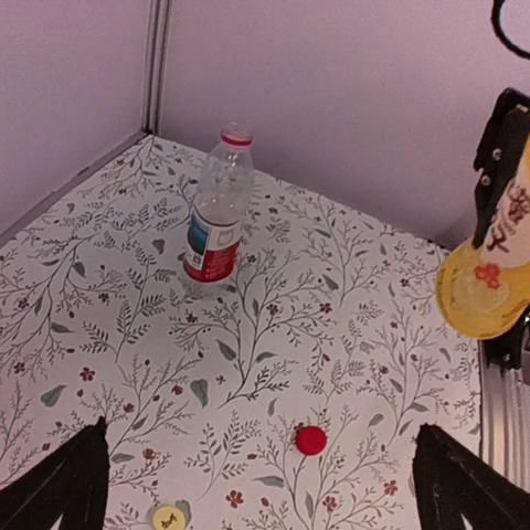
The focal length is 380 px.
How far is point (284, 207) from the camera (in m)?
0.651
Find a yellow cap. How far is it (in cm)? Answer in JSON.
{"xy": [169, 516], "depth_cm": 27.7}
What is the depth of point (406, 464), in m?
0.362
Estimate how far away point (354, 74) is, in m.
0.596
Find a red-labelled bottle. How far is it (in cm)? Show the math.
Position in the image: (214, 215)
Edges: (194, 198), (247, 210)
Size in the image = sqrt((247 - 194)**2 + (210 - 198)**2) = 54 px
Physical size ~ 5.7 cm
Depth = focal length * physical size / size in the image = 380 * 5.7 / 54 = 40.1 cm
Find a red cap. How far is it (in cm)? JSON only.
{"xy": [310, 440], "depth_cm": 35.9}
